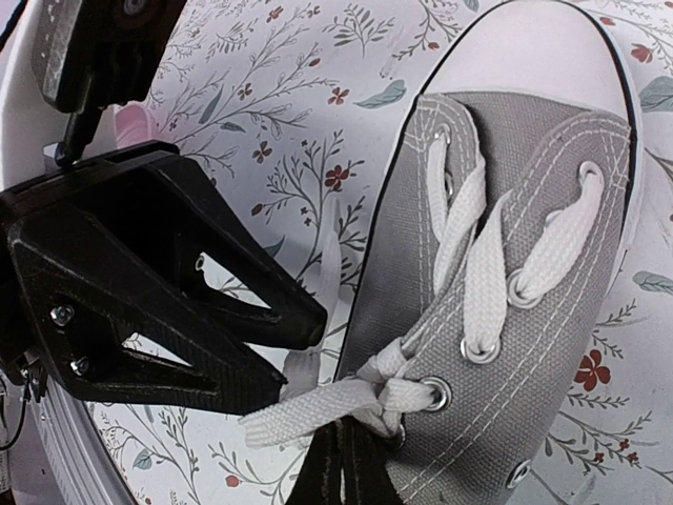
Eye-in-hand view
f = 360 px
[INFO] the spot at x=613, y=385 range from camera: 3.6 inches
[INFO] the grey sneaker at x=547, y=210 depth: 2.8 inches
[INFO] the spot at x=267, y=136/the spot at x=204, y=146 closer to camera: the spot at x=267, y=136
